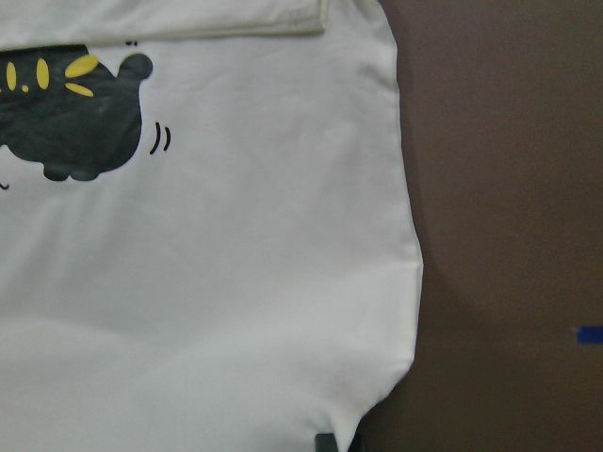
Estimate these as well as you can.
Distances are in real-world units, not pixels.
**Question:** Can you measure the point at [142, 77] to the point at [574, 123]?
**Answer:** roughly 10 inches

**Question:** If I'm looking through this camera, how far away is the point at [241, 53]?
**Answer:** roughly 11 inches

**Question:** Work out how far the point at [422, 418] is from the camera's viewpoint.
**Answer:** roughly 11 inches

